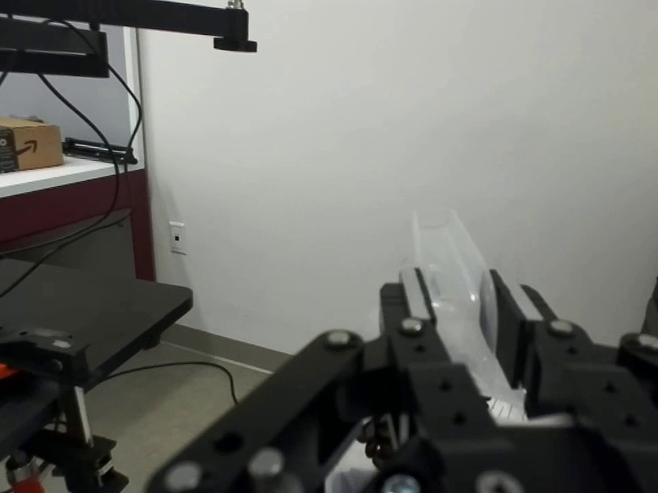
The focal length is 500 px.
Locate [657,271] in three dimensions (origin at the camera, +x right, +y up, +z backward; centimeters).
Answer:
(81.9, -6.2, -120.6)

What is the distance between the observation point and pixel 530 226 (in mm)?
1302

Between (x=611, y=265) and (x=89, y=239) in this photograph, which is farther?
(x=89, y=239)

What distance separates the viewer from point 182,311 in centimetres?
52.3

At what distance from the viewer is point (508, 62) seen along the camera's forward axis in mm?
1197

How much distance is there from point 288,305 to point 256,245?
226mm

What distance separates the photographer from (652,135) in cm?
112.4

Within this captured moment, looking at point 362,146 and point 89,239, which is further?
point 89,239

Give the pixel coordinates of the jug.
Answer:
(447, 263)

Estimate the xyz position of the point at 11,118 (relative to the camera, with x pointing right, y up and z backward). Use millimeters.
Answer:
(-983, 399, -1627)

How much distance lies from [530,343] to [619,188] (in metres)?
1.26

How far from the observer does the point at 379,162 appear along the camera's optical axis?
1409mm

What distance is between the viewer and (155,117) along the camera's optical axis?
64.85 inches

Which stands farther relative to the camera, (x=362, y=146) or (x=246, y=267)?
(x=246, y=267)

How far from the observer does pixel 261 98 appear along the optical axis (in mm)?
1481

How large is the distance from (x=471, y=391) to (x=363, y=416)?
3.5cm

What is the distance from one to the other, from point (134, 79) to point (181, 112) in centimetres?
17.3

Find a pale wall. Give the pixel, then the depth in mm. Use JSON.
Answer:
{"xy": [306, 123], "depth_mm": 1453}

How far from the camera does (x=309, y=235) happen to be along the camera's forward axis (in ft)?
5.17
